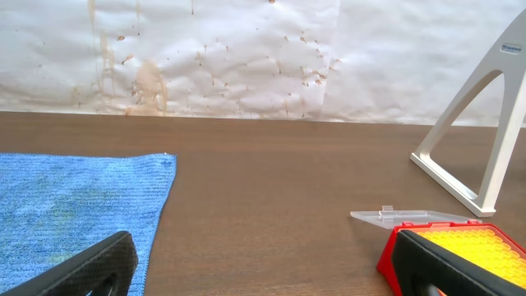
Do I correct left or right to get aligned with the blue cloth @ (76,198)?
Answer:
Relative to my fingers, the blue cloth @ (76,198) is on my left.
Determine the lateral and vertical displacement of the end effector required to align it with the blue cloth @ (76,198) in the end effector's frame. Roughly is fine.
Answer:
The sideways and vertical offset from the gripper's axis to the blue cloth @ (76,198) is 25 centimeters to the left and 14 centimeters down.
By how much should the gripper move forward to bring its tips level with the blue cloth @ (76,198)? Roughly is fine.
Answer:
Moving straight along its axis, the tool tip reaches the level of the blue cloth @ (76,198) after 19 centimeters.
